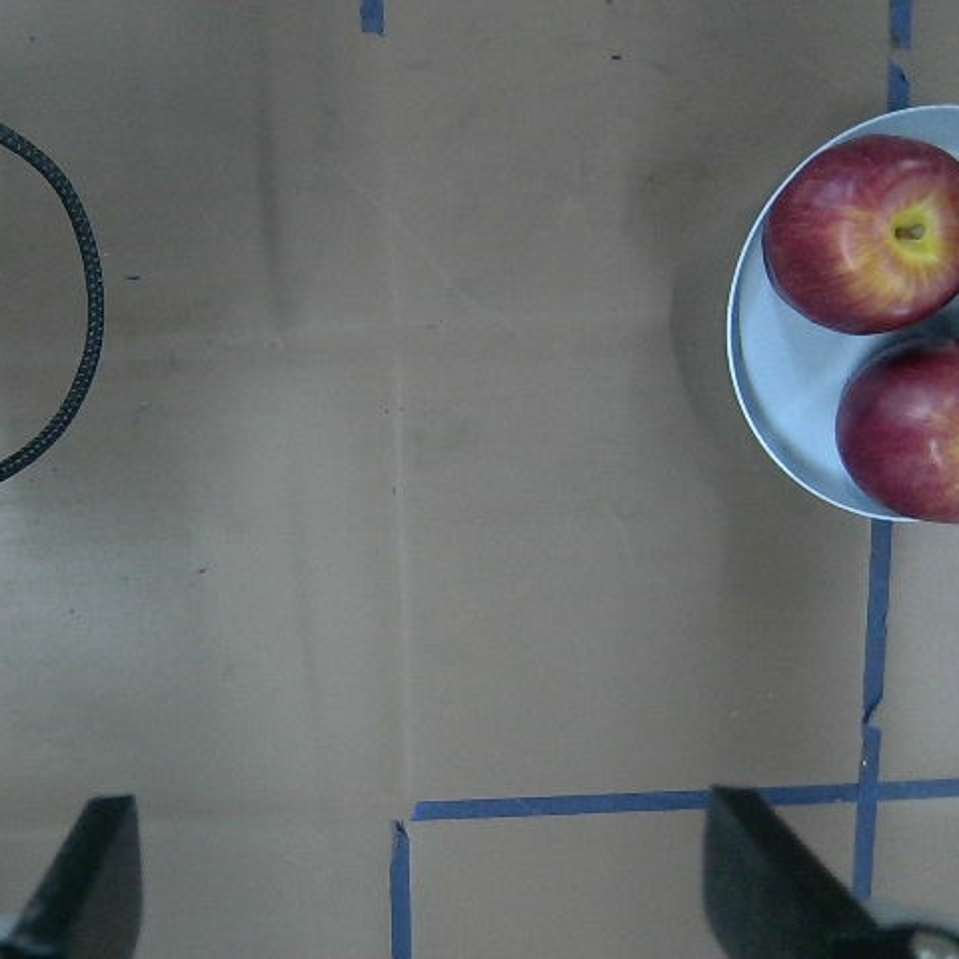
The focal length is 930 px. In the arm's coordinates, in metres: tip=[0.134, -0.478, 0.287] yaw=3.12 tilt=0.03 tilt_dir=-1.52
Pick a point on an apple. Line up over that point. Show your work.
Apple: at (874, 230)
Going straight down, the gripper lands at: (376, 550)
Gap right in the picture ≈ 0.191 m
Gap up in the picture ≈ 0.132 m
Picture right, in the arm's axes = (cos(yaw), sin(yaw)) = (cos(3.12), sin(3.12)) = (-1.000, 0.022)
Picture up, in the arm's axes = (-sin(yaw), cos(yaw)) = (-0.022, -1.000)
Move = gap right × picture right + gap up × picture up = 0.191 × (-1.000, 0.022) + 0.132 × (-0.022, -1.000) = (-0.194, -0.128) m
Target = tip + move = (0.134, -0.478) + (-0.194, -0.128) = (-0.060, -0.606) m
Length of the move = √((-0.194)² + (-0.128)²) = 0.232 m
Lined up to begin with (within 0.02 m)? 0.232 ≥ 0.02, so no
